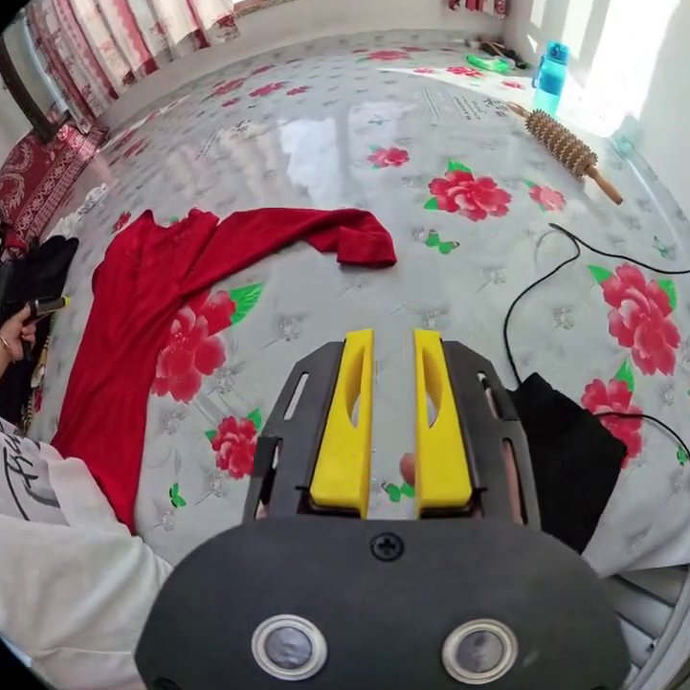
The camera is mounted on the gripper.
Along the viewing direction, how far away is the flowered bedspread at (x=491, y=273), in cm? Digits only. 46.1
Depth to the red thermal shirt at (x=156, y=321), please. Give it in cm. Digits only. 55.8
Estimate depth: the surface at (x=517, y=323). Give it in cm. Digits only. 42.1
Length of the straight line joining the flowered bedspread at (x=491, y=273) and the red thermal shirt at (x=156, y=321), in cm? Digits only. 74.6
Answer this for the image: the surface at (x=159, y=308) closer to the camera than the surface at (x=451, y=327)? no
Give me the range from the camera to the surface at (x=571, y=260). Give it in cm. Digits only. 42.2
